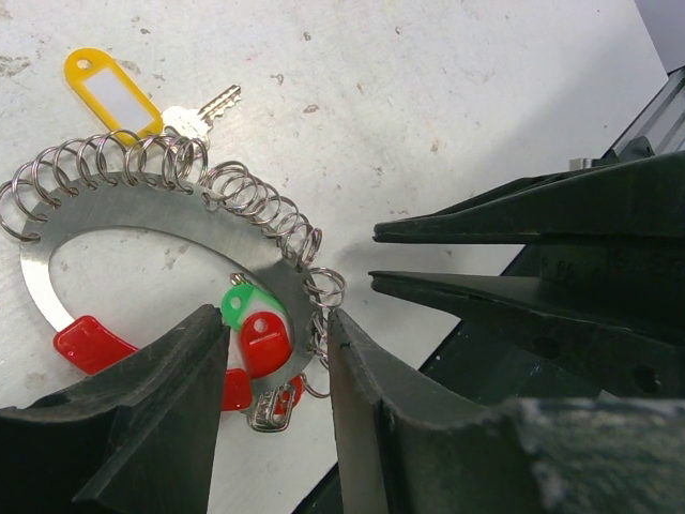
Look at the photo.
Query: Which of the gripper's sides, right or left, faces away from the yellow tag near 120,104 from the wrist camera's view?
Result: right
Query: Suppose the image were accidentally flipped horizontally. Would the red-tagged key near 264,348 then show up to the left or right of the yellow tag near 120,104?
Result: left
